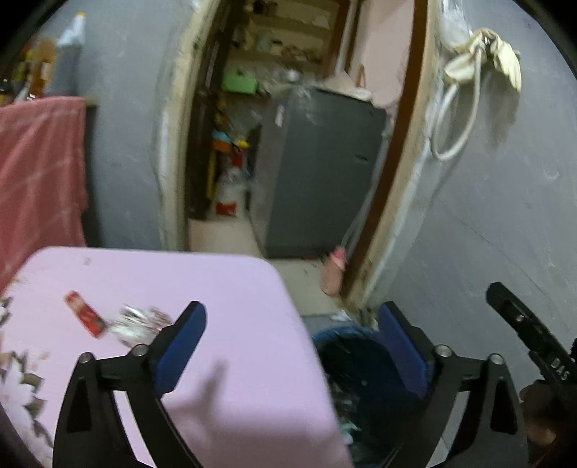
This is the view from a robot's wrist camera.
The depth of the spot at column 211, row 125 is 1.09 m.
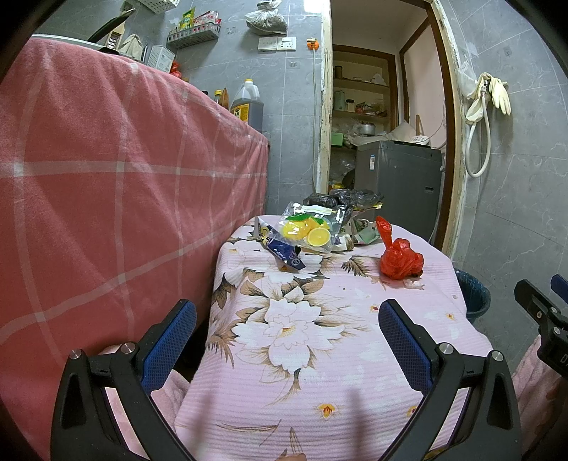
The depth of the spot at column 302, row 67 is 0.72 m.
